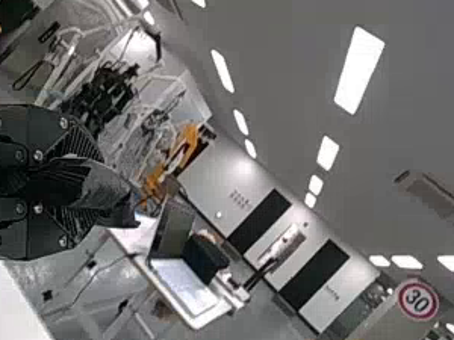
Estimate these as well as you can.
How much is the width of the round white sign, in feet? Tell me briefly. It measures about 1.5 ft.
